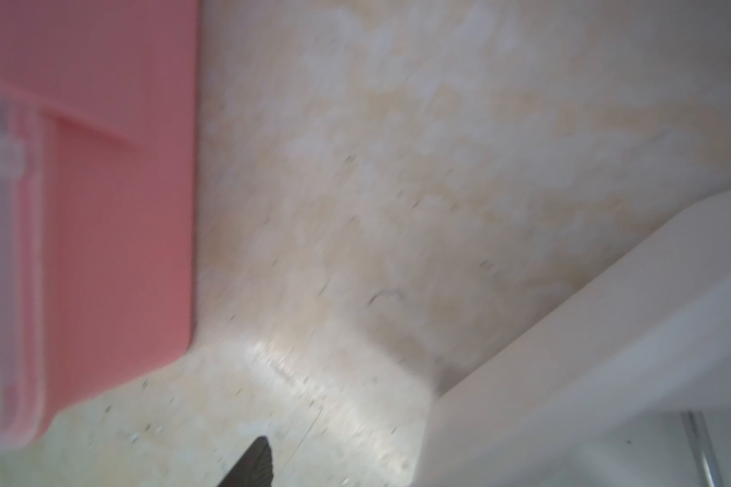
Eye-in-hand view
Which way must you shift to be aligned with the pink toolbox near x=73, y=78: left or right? Pretty sure it's left.
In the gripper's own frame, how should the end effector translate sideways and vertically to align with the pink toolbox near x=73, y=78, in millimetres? It's 98 millimetres to the left and 97 millimetres up in the gripper's frame.
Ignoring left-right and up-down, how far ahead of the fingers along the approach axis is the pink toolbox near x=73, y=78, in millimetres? Around 51 millimetres to go.
